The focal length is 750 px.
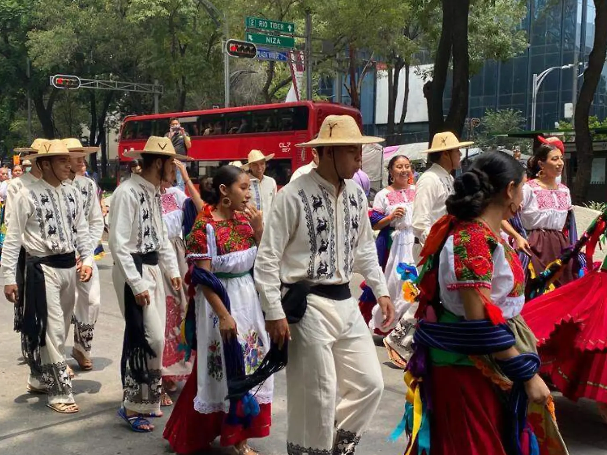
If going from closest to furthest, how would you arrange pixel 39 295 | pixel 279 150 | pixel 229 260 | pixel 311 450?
pixel 311 450, pixel 229 260, pixel 39 295, pixel 279 150

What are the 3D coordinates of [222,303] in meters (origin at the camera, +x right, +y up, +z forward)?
(-0.45, -0.43, 4.18)

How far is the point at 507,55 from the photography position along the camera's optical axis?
30244 millimetres

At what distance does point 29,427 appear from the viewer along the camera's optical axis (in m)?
4.91

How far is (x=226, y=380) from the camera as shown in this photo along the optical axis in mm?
4194

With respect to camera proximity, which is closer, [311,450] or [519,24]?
[311,450]

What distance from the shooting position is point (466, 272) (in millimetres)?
2887

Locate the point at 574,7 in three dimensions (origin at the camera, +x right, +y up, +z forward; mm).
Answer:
(15843, 12876, 43977)

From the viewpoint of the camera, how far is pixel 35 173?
20.1 feet

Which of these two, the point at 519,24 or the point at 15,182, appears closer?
the point at 15,182

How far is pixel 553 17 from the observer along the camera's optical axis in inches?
1763

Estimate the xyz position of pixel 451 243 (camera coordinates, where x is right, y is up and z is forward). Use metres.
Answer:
(0.59, -0.06, 2.98)

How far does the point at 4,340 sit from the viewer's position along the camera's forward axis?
7397mm

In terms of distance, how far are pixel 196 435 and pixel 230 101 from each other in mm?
30971

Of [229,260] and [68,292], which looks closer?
[229,260]

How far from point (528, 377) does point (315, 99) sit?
38.0 meters

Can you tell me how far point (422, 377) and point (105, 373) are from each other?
378 cm

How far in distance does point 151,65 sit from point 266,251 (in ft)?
93.8

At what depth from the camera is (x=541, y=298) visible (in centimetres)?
481

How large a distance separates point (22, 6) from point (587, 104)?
3075cm

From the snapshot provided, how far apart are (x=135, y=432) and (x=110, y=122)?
4210 centimetres

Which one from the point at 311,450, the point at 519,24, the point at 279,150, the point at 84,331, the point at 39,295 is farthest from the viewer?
the point at 519,24

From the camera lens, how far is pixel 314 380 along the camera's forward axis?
3530 mm
